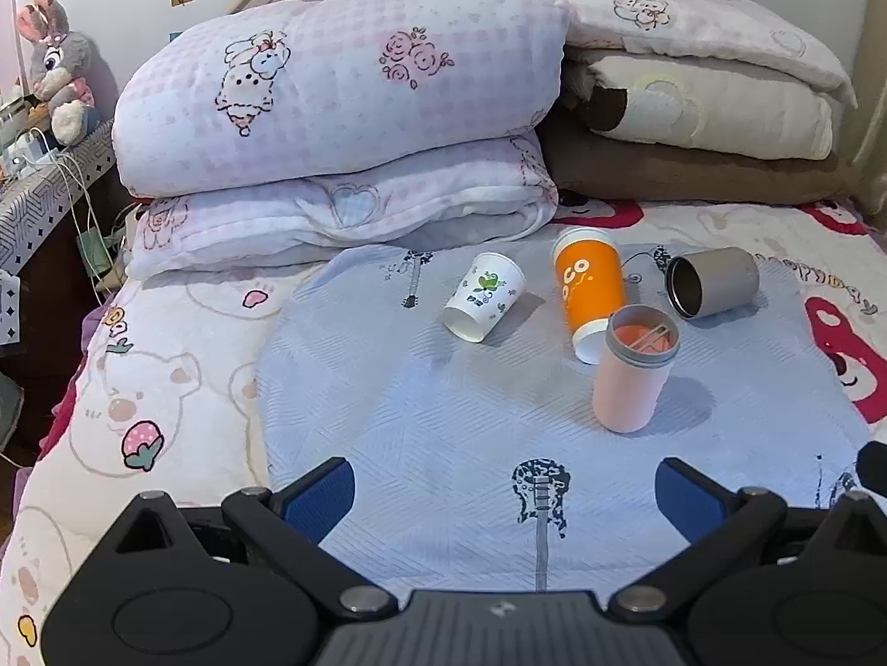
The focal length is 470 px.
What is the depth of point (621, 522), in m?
0.374
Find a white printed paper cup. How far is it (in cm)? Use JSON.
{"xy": [492, 285], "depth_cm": 49.3}
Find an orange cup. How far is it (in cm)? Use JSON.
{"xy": [587, 259], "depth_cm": 49.4}
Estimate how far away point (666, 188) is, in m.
0.732
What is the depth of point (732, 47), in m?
0.579
